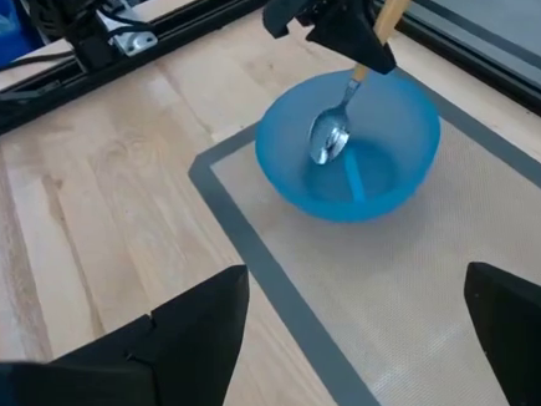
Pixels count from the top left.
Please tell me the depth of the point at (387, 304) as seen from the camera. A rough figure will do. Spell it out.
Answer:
thirty-three centimetres
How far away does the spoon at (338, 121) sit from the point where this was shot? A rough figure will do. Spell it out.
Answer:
forty-three centimetres
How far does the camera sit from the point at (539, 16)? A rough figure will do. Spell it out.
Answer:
one hundred seventy-eight centimetres
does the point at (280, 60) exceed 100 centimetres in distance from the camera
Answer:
no
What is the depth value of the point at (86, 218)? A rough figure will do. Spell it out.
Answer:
forty-seven centimetres
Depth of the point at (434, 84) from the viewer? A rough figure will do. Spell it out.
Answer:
forty-seven centimetres
